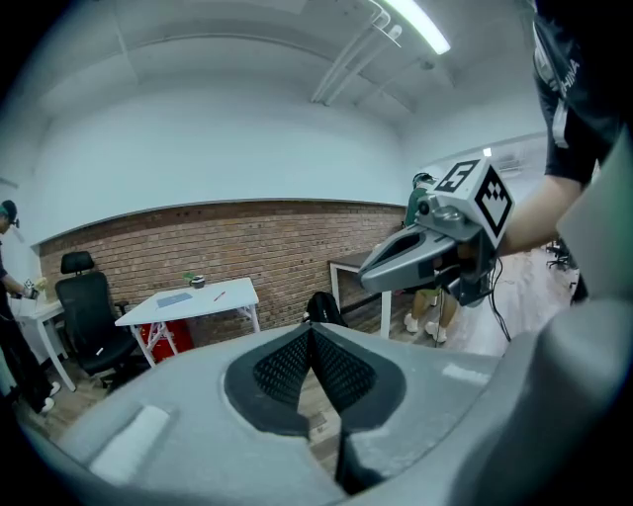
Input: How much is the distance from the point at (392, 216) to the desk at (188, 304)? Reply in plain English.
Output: The distance is about 2.74 metres.
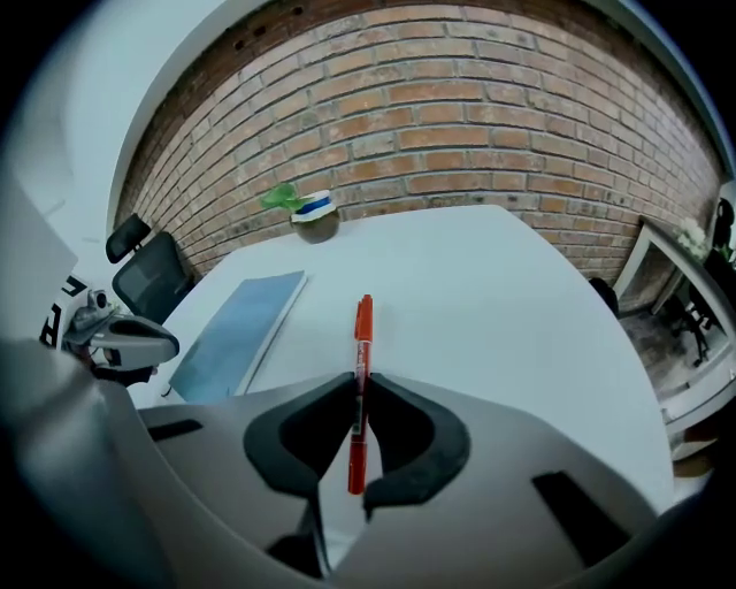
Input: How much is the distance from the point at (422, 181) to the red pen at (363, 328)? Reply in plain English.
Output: The distance is about 0.45 metres.
